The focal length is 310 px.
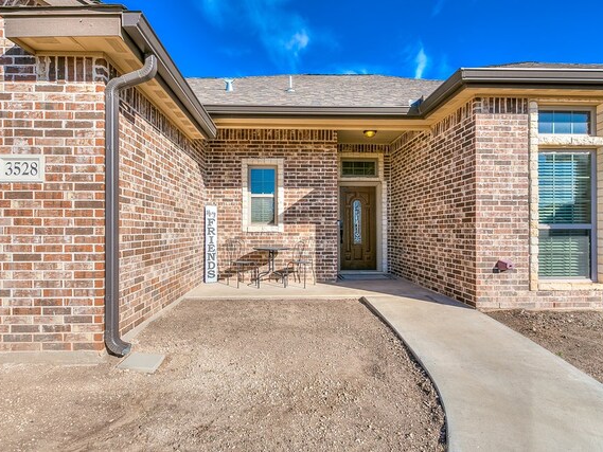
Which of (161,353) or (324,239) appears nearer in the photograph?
(161,353)

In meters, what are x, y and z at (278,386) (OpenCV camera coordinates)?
(-0.21, 1.38, 2.61)

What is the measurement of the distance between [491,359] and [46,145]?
4.95 m

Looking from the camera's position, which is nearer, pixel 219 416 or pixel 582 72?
pixel 219 416

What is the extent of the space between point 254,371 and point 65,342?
194 cm

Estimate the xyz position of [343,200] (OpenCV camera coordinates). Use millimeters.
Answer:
(1090, -668, 8011)

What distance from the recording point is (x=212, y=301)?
16.8 ft

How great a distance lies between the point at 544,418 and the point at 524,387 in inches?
16.0

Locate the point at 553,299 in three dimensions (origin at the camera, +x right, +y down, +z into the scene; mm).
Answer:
(3739, 1085, 4673)

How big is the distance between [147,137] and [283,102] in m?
2.94

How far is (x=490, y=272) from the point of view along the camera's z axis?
464 cm

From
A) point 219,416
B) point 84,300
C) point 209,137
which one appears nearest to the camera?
point 219,416

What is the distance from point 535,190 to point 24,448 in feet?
20.5

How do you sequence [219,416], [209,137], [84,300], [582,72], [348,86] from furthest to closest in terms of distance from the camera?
[348,86]
[209,137]
[582,72]
[84,300]
[219,416]

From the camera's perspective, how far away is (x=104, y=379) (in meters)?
2.66

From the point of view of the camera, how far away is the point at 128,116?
3468mm

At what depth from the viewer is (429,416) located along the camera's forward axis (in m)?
2.27

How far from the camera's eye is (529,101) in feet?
15.4

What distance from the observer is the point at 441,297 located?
208 inches

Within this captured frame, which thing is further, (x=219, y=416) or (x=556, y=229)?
(x=556, y=229)

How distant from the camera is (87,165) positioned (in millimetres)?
3019

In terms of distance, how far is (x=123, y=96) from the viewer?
132 inches

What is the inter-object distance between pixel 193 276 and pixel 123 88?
3.68 metres
